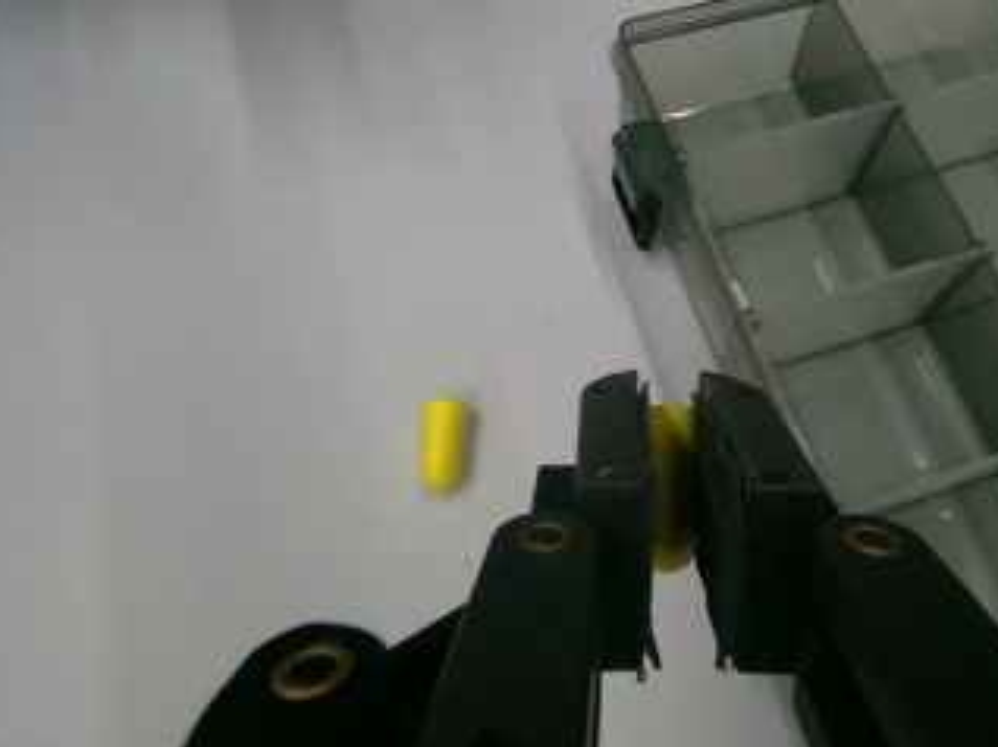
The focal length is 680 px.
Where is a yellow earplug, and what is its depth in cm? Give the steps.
Location: (444, 412)
Endpoints: (439, 490), (448, 400)
Apparent size = √((448 − 439)² + (490 − 400)²) = 90 px
Physical size ≈ 2.4 cm
Distance = focal length × physical size ÷ apparent size = 680 × 2.4 ÷ 90 = 18.1 cm
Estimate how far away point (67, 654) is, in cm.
17.7
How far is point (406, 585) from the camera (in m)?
0.182
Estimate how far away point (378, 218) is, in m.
0.221
